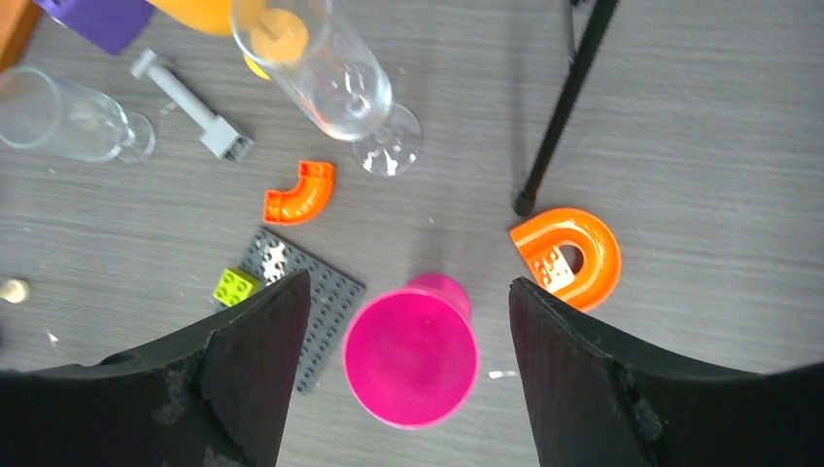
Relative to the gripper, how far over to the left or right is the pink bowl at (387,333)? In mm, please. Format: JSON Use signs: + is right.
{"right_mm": -16}
